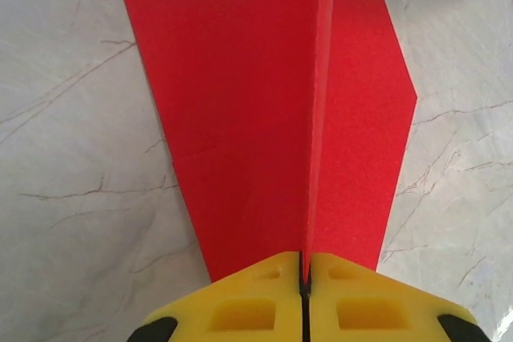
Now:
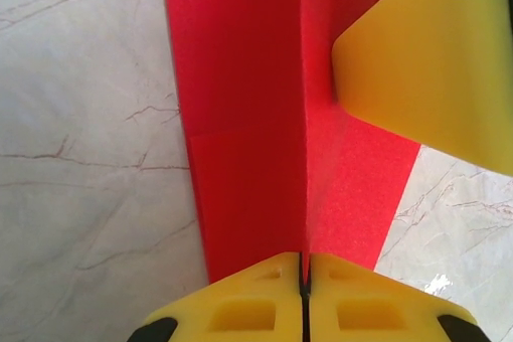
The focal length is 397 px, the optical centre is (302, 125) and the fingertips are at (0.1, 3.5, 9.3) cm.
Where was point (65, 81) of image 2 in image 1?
[94, 135]
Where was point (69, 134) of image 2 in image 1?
[105, 172]
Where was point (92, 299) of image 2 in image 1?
[147, 294]
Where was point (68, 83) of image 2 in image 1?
[97, 136]
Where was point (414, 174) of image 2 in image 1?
[414, 149]
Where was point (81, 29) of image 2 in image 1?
[98, 94]
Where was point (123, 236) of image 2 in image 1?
[161, 243]
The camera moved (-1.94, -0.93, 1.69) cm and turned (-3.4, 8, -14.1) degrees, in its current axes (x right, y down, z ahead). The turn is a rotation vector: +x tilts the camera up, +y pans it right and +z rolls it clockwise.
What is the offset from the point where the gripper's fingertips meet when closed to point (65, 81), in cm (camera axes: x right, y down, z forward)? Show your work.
Match in image 1: (94, 135)
Lens distortion: small
With the camera's turn undone = (94, 135) rotated by (3.4, -8, 14.1) degrees = (24, 48)
Shift in x = 24 - 65 = -41 px
Pixels from centre = 24 - 302 = -278 px
Depth = (focal length · move right - pixels from centre · move ahead) / shift = (397 · (-1.94) - (-278) · 1.69) / (-41) = (-770.18 - (-469.82)) / (-41) = -300.36 / (-41) = 7.3 cm
Right of the camera = (x - centre x) · depth / focal length = (65 - 302) · 7.3 / 397 = -4.4 cm
Down from the camera = (y - centre y) · depth / focal length = (81 - 125) · 7.3 / 397 = -0.8 cm
From the fingertips = (right, down, depth) - fingertips = (-4.4, -0.8, 7.3) - (0.1, 3.5, 9.3) = (-4.5, -4.3, -2.0) cm
If I closed now, would that point be between the fingertips? no
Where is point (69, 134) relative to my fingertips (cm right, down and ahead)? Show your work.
Match in image 1: (105, 172)
Lens distortion: small
With the camera's turn undone = (105, 172) rotated by (3.4, -8, 14.1) degrees = (28, 91)
Shift in y = 91 - 134 = -43 px
Pixels from centre = 91 - 125 = -34 px
Depth = (focal length · move down - pixels from centre · move ahead) / shift = (397 · (-0.93) - (-34) · 1.69) / (-43) = (-369.21 - (-57.46)) / (-43) = -311.75 / (-43) = 7.2 cm
Right of the camera = (x - centre x) · depth / focal length = (69 - 302) · 7.2 / 397 = -4.2 cm
Down from the camera = (y - centre y) · depth / focal length = (134 - 125) · 7.2 / 397 = 0.2 cm
From the fingertips = (right, down, depth) - fingertips = (-4.2, 0.2, 7.2) - (0.1, 3.5, 9.3) = (-4.3, -3.3, -2.1) cm
If I closed now, would that point be between the fingertips? no
